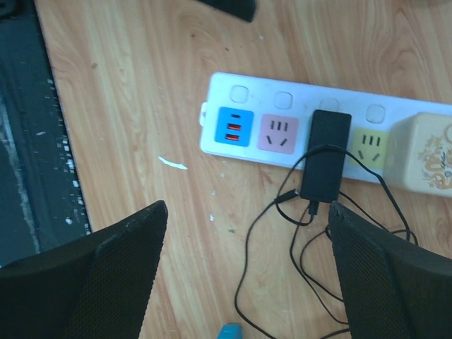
For someone standing across from the camera and looking straight back at it, is the power strip to the right or left of the beige cube at x=441, y=145?
A: left B: right
B: right
Moving the power strip only sideways to close the gap with the beige cube at x=441, y=145, does it go right or left?
A: left B: right
B: right
